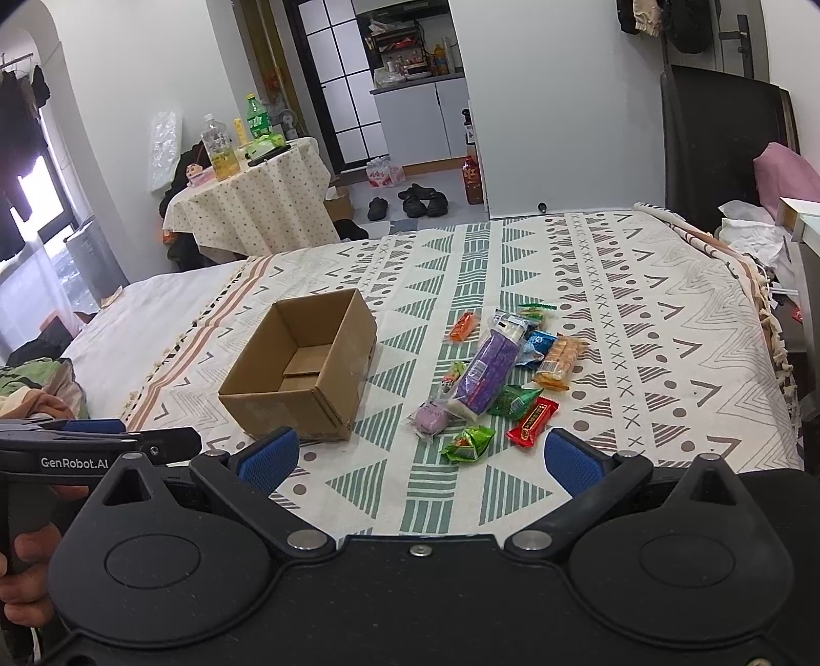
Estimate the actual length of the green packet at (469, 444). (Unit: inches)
2.1 inches
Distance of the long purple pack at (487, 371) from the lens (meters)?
0.432 meters
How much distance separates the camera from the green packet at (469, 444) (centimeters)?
38.9 centimeters
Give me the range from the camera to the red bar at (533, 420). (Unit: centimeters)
39.9 centimeters
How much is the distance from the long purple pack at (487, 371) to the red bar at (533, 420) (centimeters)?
7.8 centimeters
